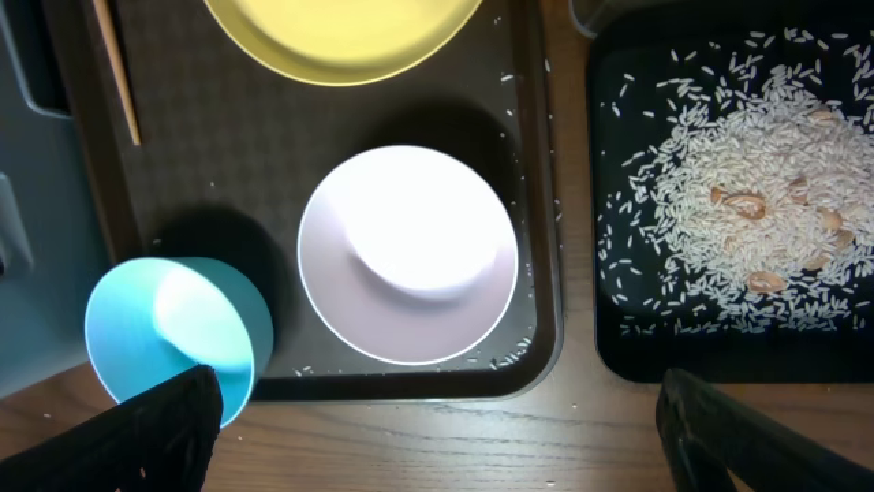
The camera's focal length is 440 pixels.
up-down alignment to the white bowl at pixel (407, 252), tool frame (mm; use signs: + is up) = -49
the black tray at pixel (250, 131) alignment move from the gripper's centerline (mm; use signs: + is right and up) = -119, 19
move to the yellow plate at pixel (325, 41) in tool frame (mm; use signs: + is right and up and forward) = -65, 72, 216
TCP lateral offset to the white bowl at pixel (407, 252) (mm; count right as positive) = -17
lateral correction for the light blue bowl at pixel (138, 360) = left
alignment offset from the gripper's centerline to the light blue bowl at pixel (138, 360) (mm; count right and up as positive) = -208, -131
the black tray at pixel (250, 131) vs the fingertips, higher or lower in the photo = higher
